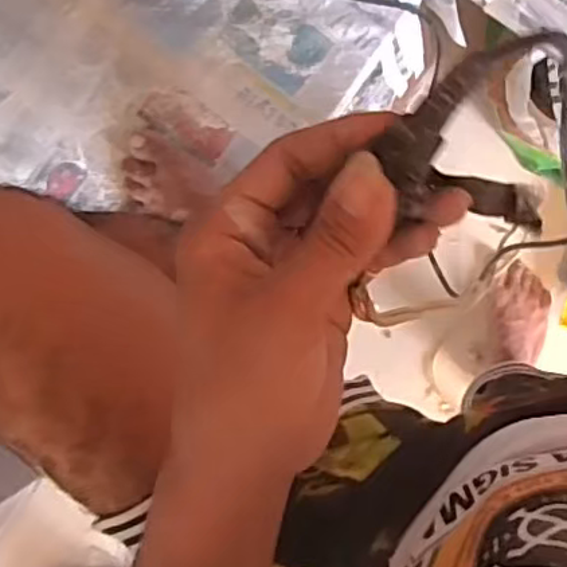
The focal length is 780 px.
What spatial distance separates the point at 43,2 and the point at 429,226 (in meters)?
0.74

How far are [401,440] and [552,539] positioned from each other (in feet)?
0.57

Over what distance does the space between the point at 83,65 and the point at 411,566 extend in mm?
675

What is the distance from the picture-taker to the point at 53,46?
0.90 metres

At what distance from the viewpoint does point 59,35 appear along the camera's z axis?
0.89 meters

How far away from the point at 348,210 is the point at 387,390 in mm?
1118

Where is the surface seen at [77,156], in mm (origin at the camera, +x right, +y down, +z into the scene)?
(-226, -146, 908)

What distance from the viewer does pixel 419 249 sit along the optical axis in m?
0.30

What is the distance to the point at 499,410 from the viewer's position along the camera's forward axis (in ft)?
1.84

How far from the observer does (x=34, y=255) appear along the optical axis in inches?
16.72

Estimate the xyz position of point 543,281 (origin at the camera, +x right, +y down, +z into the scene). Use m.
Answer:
(0.441, 0.000, 1.288)

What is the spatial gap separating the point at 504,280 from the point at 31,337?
100.3 centimetres

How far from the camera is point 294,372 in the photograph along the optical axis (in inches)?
11.35

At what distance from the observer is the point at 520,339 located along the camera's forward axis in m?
1.27

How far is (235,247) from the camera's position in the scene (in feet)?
0.98

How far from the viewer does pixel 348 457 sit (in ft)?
1.60

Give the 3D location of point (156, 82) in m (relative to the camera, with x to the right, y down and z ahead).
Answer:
(-0.140, -0.225, 0.878)

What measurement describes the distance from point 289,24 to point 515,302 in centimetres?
65.7
